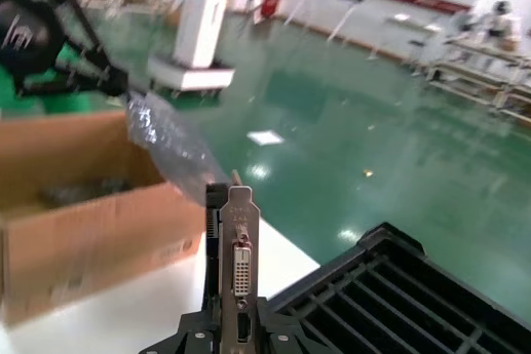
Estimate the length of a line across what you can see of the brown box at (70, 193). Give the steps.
Physical size ≈ 28.4 cm
Edges: (42, 118), (106, 286)
Size in the image = √((106 − 42)² + (286 − 118)²) = 180 px
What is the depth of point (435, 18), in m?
6.523
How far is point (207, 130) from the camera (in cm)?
297.4
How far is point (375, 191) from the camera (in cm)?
271.0
